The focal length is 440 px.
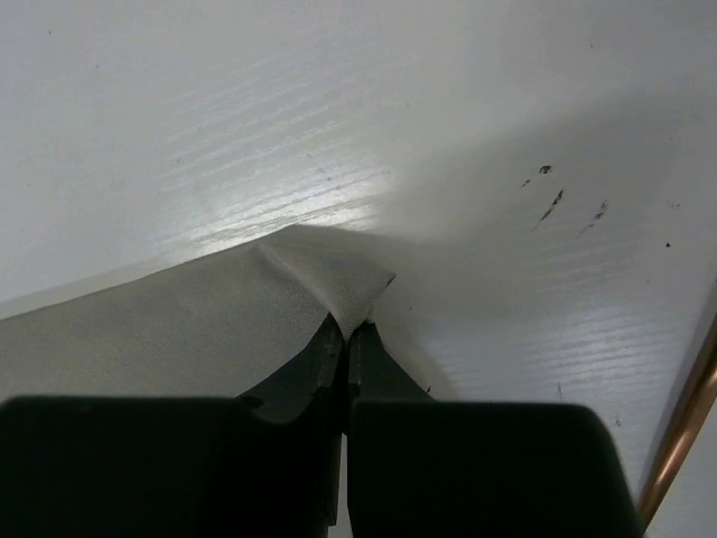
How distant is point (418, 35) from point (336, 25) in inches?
1.00

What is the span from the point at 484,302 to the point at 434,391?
0.038 metres

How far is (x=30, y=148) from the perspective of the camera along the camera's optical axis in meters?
0.163

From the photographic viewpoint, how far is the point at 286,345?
0.163 metres

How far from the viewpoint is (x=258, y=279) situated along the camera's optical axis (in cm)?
15.9

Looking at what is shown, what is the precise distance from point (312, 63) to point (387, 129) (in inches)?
1.24

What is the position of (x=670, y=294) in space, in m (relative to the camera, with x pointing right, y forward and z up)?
(0.096, 0.138, -0.009)

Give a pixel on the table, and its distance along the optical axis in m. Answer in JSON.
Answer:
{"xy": [337, 113], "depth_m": 0.142}

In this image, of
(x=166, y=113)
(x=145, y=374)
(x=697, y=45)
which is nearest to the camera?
(x=697, y=45)

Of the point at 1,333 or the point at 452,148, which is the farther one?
the point at 1,333

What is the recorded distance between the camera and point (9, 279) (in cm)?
18.1

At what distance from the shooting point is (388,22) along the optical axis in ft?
0.434

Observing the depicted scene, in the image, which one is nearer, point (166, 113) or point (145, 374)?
point (166, 113)

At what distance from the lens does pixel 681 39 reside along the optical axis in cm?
12.0

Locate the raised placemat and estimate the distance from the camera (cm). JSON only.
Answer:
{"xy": [147, 336], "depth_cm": 17.4}

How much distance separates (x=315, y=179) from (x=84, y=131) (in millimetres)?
88

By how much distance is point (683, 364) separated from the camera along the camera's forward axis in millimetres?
143

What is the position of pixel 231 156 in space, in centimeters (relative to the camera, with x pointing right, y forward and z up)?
(-4.7, 15.1, 3.8)

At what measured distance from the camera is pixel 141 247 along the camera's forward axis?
0.545 ft
